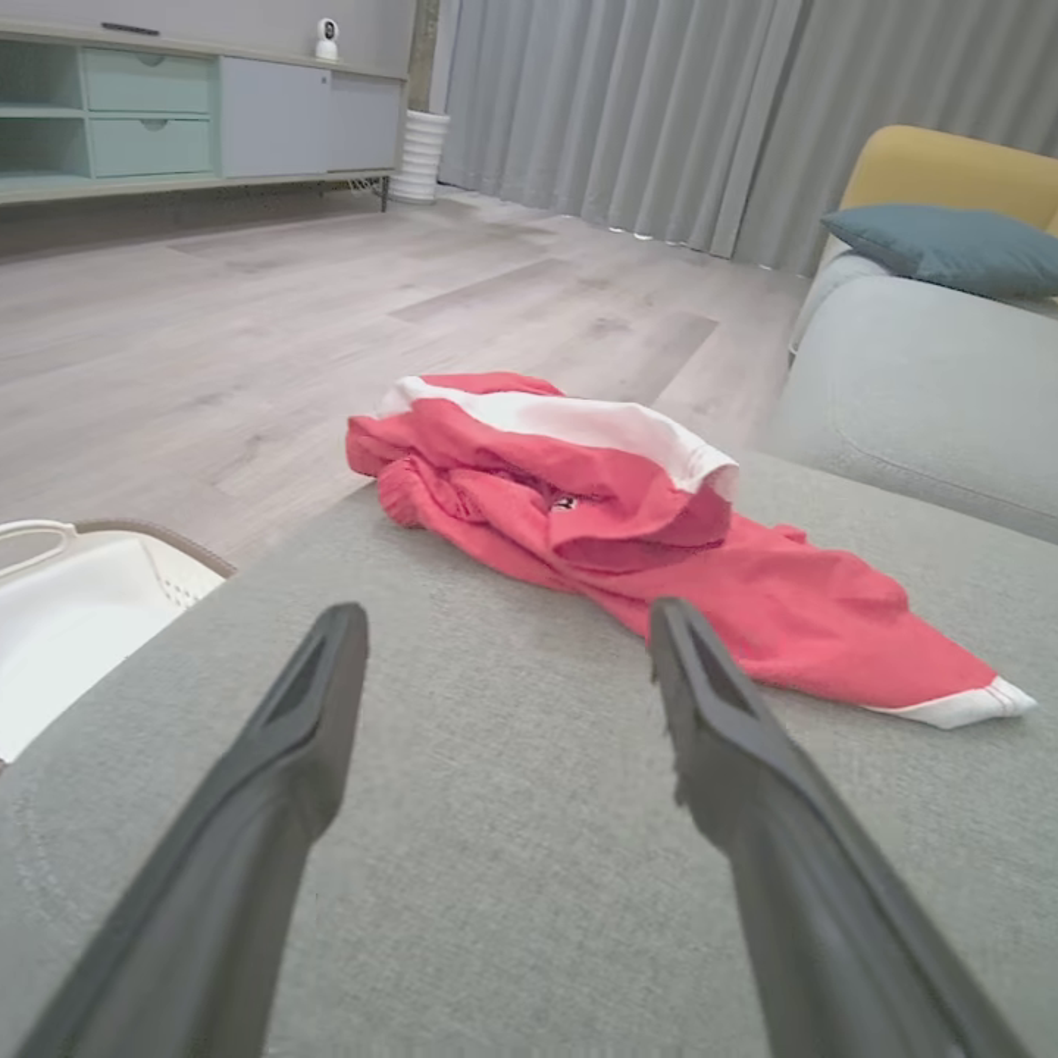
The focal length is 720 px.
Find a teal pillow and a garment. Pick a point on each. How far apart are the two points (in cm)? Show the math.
Teal pillow: at (970, 252), depth ≈ 147.7 cm
Garment: at (572, 487), depth ≈ 34.2 cm
Offset across the image ≈ 112.6 cm
Depth offset = 147.7 - 34.2 = 113.5 cm
Total distance = sqrt(offset across the image^2 + depth offset^2) = sqrt(112.6^2 + 113.5^2) = 159.9 cm
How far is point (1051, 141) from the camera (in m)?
2.858
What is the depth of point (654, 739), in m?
0.258
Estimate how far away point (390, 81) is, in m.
2.633
